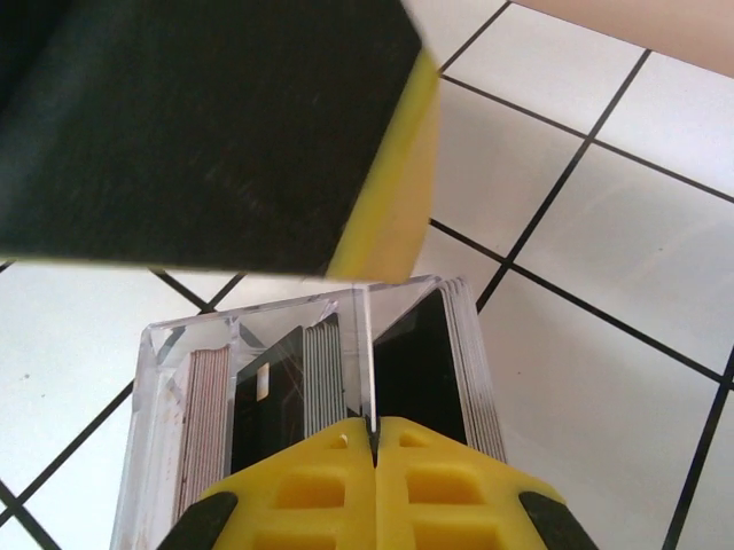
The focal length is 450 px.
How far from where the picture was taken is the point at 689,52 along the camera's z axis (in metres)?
0.287

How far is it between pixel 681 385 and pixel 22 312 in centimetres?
29.2

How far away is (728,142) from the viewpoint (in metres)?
0.248

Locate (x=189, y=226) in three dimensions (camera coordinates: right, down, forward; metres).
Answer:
(-0.019, -0.006, 0.048)

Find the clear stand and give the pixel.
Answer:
[173,345]

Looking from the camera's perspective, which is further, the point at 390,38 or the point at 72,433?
the point at 72,433

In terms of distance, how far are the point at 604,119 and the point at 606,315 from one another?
12.8cm

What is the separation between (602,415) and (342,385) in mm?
120

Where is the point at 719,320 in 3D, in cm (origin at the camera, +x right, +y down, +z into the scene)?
(15.5, 1.8, 19.7)

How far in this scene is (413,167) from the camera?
0.217 feet

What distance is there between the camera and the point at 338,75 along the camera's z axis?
5.4 centimetres

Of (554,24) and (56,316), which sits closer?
(56,316)

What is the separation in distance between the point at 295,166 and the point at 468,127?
22.9cm

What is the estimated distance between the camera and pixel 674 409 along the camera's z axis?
17.9cm

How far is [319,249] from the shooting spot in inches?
2.24

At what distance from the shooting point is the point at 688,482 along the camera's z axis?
16.6 centimetres

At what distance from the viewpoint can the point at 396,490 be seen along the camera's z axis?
0.210 feet

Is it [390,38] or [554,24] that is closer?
[390,38]
